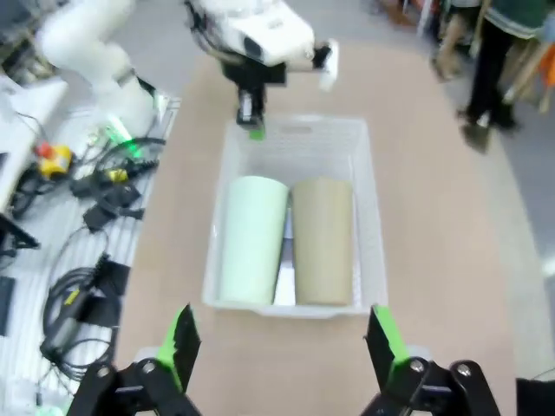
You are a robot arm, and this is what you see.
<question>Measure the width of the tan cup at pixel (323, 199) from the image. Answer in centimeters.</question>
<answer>7.3 centimeters</answer>
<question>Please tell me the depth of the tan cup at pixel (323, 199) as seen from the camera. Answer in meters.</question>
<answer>0.378 meters</answer>
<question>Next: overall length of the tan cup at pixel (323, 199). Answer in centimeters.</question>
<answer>15.3 centimeters</answer>
